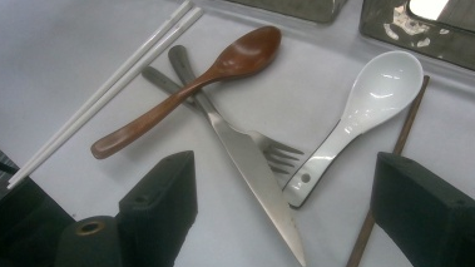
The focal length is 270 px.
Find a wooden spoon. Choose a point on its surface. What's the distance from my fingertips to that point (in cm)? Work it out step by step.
Where the fingertips would meet: pixel (280, 165), depth: about 11.2 cm
Wooden spoon: pixel (248, 54), depth: about 23.0 cm
Forward = object depth - fingertip depth = 23.0 - 11.2 = 11.8 cm
Right of the fingertips: about -1.8 cm
Down from the fingertips: about -8.7 cm
Straight-line distance = sqrt(forward^2 + right^2 + down^2) = sqrt(11.8^2 + (-1.8)^2 + (-8.7)^2) = 14.8 cm
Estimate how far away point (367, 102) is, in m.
0.20
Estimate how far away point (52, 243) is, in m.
0.28
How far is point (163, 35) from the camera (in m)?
0.29
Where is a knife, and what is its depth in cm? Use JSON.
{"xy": [247, 157], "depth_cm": 18.7}
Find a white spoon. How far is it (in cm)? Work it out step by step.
Pixel: (387, 84)
Edge pixels: (286, 185), (414, 57)
Size in the image = sqrt((414 - 286)^2 + (185 - 57)^2) = 181 px
Actual size: about 12.8 cm
Distance = focal length * actual size / size in the image = 270 * 12.8 / 181 = 19.1 cm
